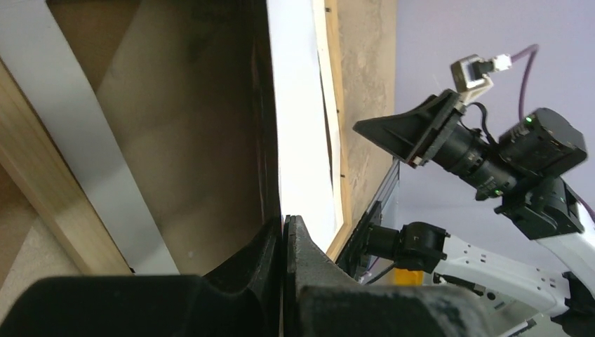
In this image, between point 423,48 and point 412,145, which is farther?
point 423,48

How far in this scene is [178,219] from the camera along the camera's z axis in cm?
21.1

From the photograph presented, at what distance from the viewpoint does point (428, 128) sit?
1.158 feet

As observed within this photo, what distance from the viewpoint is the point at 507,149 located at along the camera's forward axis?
0.350 meters

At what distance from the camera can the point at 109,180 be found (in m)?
0.163

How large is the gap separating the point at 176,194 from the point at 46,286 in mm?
185

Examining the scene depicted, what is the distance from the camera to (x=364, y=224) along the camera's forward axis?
62.2 centimetres

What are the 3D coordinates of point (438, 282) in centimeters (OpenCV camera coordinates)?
(25.0, 20.3, 54.8)

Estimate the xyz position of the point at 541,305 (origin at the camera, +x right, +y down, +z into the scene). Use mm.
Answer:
(388, 216, 483)

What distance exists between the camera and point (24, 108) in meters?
0.123

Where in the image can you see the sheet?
(299, 127)

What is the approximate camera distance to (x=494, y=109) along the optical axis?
0.648 metres

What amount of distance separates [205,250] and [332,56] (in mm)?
273

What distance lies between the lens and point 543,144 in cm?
32.2

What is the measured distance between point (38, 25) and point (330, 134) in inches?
12.67

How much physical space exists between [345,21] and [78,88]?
361mm

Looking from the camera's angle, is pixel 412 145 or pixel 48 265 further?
pixel 412 145
